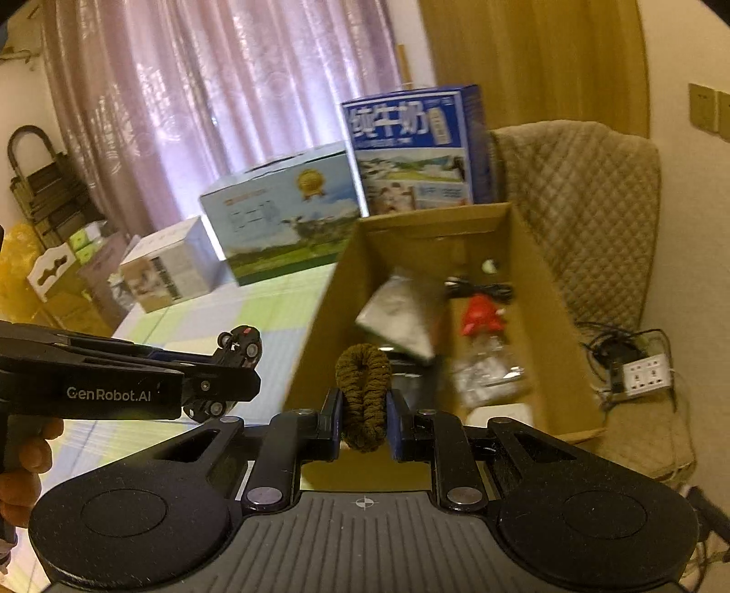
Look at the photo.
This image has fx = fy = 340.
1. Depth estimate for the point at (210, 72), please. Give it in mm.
roughly 1089 mm
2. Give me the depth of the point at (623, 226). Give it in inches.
roughly 22.4 in
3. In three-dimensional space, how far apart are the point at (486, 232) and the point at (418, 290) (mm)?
roughly 131 mm
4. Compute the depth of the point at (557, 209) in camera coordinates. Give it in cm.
roughly 56.7 cm
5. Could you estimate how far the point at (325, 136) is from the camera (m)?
roughly 1.323 m
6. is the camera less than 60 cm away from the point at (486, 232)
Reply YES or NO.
YES
